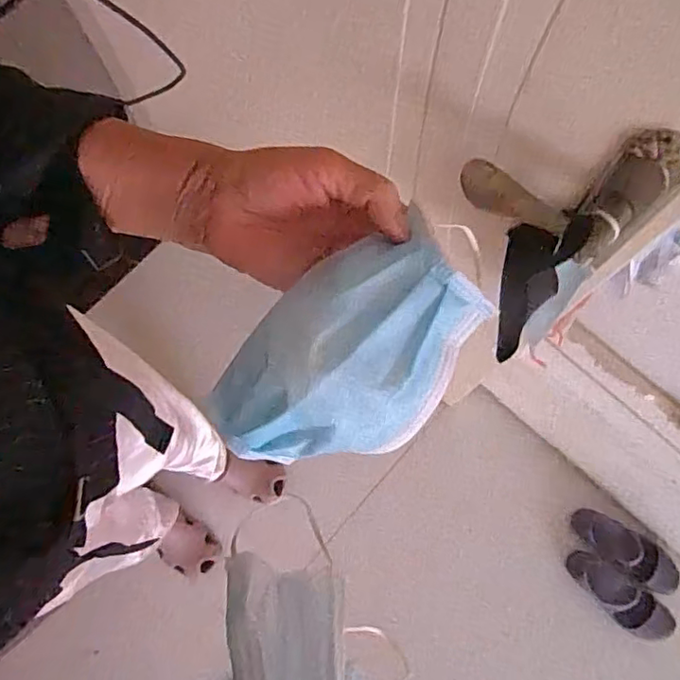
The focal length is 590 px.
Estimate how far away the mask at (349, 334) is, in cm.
30.5
